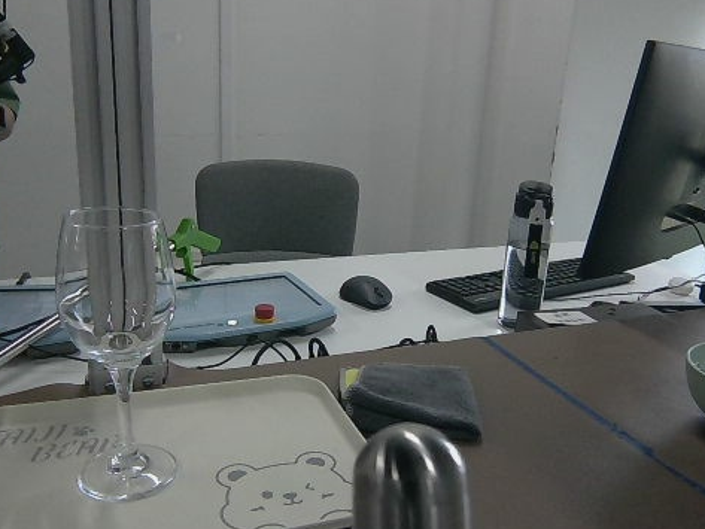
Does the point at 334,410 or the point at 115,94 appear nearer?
the point at 115,94

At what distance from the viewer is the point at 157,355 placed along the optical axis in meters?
0.658

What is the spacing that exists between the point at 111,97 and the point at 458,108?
7.518 ft

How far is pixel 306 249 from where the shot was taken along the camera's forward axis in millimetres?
1975

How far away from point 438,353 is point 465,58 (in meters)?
2.112

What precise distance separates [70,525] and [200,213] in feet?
4.951

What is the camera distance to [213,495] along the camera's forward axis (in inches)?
19.45

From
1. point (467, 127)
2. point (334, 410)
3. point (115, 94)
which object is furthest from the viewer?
point (467, 127)

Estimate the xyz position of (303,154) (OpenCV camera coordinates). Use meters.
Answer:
(-0.193, -0.433, 2.750)

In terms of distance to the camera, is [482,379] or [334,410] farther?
[482,379]

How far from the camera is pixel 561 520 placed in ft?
1.597

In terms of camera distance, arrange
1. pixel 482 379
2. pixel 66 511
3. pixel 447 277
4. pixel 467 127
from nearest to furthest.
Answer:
pixel 66 511
pixel 482 379
pixel 447 277
pixel 467 127

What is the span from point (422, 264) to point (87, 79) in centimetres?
101.0

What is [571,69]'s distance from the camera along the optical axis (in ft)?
7.464

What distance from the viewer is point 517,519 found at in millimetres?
486

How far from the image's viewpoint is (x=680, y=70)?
0.915 metres

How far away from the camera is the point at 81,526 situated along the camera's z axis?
45.5 cm

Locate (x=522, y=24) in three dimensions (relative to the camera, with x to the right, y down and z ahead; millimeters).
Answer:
(582, -821, 2396)

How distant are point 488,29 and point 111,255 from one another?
234.8 cm

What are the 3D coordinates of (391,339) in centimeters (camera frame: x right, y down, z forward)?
(6.1, 11.6, 107.7)

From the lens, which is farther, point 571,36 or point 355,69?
point 355,69

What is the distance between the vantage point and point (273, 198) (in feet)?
6.335

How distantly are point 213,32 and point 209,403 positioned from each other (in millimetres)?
2122
